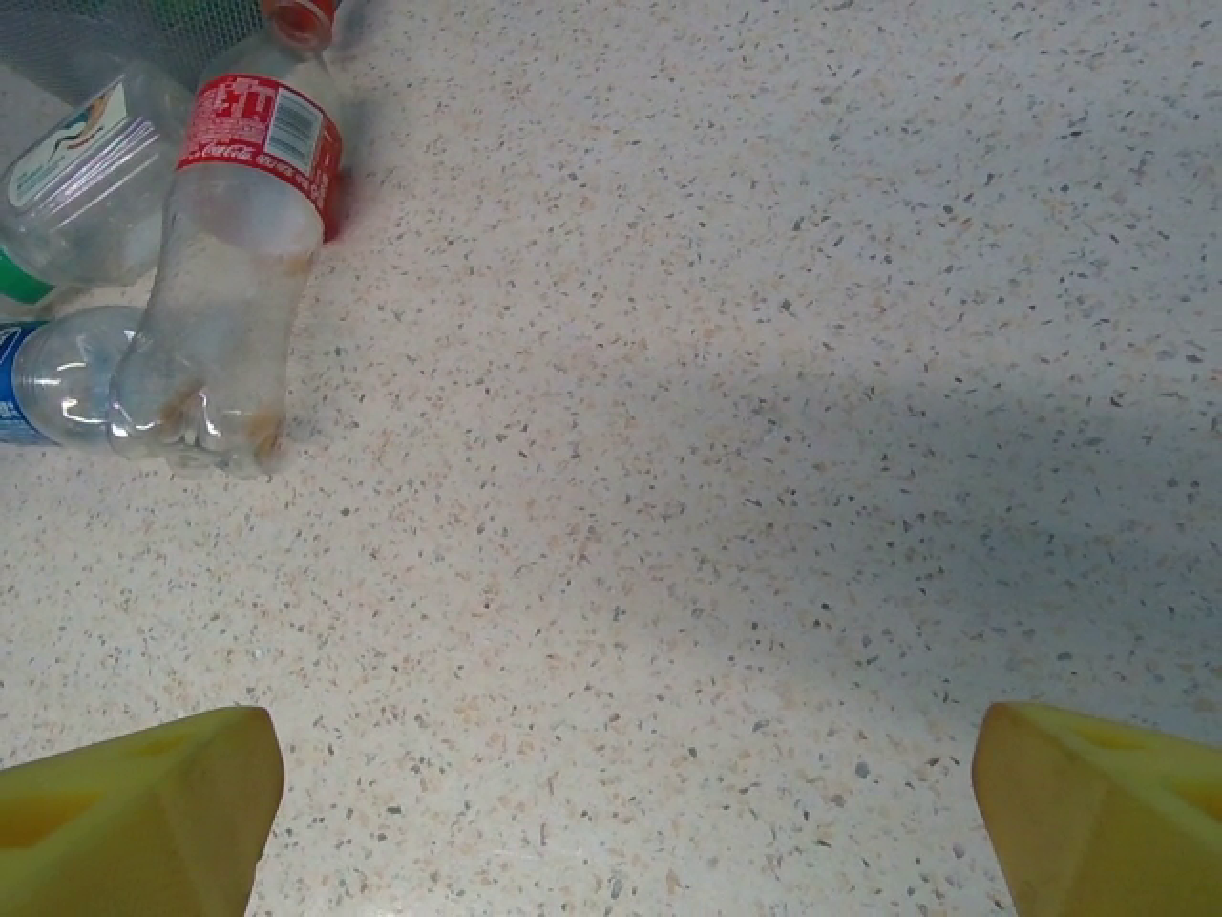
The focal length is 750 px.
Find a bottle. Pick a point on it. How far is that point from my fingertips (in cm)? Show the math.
Where the fingertips would meet: at (624, 743), depth ≈ 9.3 cm
Bottle: at (58, 363), depth ≈ 29.6 cm
Ahead = object depth − fingertip depth = 29.6 − 9.3 = 20.3 cm
Right of the fingertips ≈ -22.4 cm
Down from the fingertips ≈ -7.6 cm
Distance = √(ahead² + right² + down²) = √(20.3² + (-22.4)² + (-7.6)²) = 31.2 cm
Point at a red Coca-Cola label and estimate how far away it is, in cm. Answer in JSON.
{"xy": [252, 123], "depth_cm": 30.2}
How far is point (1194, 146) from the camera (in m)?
0.217
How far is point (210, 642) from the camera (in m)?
0.293
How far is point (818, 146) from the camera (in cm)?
26.5
